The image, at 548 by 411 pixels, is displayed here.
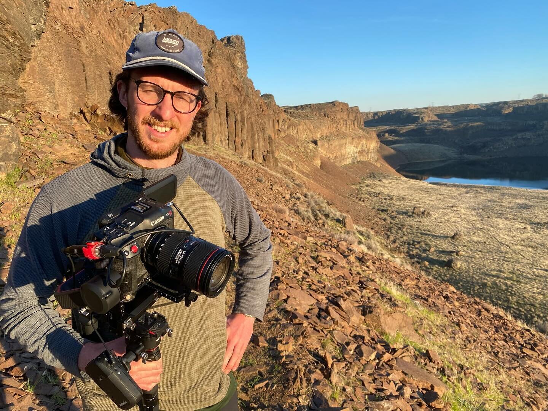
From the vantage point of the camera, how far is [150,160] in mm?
1773

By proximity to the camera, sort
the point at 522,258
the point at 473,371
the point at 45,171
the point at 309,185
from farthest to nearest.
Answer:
the point at 309,185
the point at 522,258
the point at 45,171
the point at 473,371

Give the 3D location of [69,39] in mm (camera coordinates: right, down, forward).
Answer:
(-7867, -6377, 12711)

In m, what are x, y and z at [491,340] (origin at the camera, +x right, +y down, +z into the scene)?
(5.29, 3.27, 8.05)

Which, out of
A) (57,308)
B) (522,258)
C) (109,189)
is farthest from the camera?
(522,258)

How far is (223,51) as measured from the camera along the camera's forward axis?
1225 inches

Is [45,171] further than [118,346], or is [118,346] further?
[45,171]

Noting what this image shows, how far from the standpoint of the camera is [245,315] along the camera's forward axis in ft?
6.78

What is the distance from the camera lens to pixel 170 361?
1744mm

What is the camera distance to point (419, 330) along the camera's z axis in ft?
22.2

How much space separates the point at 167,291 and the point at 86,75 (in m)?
15.1

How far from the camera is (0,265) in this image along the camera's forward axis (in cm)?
425

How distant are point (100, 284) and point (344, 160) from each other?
62.8 meters

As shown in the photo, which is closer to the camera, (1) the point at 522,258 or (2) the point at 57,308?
(2) the point at 57,308

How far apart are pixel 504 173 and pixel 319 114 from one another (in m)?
47.3

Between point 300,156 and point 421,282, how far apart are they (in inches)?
1346

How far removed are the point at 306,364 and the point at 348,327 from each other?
1.42 metres

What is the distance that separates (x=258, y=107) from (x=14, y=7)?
94.2 ft

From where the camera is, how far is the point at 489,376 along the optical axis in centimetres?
601

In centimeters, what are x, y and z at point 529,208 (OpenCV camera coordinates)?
(2618, 29, 3388)

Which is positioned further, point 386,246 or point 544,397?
point 386,246

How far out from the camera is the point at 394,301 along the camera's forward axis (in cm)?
728

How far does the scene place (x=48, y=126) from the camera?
9820 millimetres
